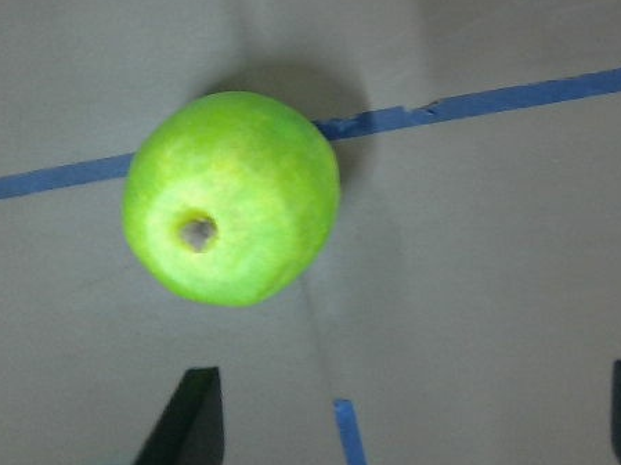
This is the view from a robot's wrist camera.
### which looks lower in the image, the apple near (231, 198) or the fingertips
The fingertips.

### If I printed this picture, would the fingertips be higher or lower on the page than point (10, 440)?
Higher.

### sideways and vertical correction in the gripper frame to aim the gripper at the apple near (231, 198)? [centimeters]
Left by 5.4 centimeters, up by 3.8 centimeters.

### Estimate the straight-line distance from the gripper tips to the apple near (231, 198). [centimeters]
About 7.8 centimeters.

